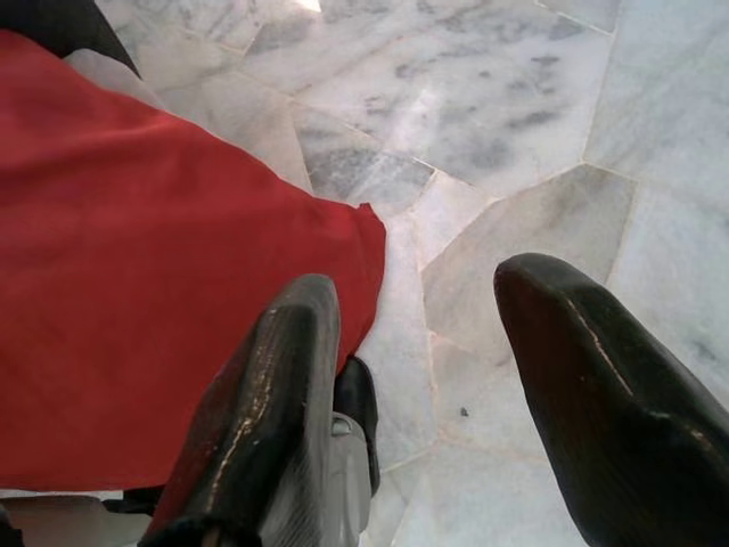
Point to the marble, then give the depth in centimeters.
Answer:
(513, 113), 70.8 centimeters

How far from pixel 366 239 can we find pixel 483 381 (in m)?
0.26

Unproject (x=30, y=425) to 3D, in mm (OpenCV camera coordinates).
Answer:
(-251, 117, 344)

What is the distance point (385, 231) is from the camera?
68.3cm

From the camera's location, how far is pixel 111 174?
35.0 cm

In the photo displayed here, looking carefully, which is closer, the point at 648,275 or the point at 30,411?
the point at 30,411

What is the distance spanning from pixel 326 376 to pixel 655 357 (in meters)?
0.05

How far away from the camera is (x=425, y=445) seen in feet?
2.12

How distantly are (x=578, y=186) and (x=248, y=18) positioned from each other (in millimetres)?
600

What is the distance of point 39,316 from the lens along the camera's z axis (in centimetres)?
32.6

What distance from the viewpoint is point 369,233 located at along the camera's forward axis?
2.060 feet

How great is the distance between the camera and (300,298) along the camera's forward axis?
0.255 feet

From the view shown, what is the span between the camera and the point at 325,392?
0.239 ft

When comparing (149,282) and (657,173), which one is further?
(657,173)

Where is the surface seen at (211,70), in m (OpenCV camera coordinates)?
(-0.255, -0.333, 0.761)

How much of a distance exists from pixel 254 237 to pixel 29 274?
0.18m

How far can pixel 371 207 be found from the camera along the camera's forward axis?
70.2cm

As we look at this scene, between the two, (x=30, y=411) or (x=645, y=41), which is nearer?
(x=30, y=411)
